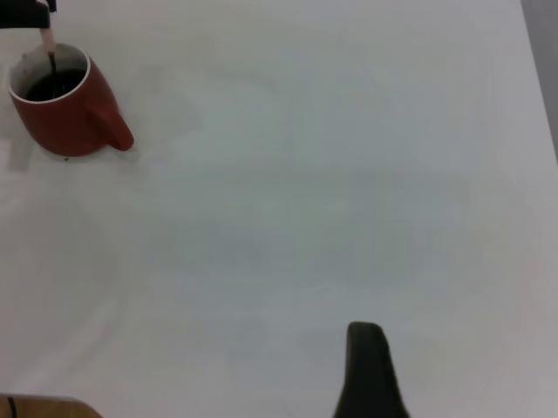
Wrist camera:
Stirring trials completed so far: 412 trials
What's the depth to pixel (400, 315)? [mm]
~491 millimetres.
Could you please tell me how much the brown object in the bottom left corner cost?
I'm afraid the photo doesn't show what it cost.
The cup located at (61, 117) is how far from the camera? [mm]
~527 millimetres.
depth from camera for pixel (424, 319)
[mm]
~489 millimetres.
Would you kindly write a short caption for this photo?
A red mug with something dark inside stands on a pale, mostly empty surface.
Distance between pixel (487, 266) and the cup located at (61, 117) please
[mm]
~440 millimetres.
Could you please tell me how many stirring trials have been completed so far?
412 trials
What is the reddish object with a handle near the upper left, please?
It's a mug.
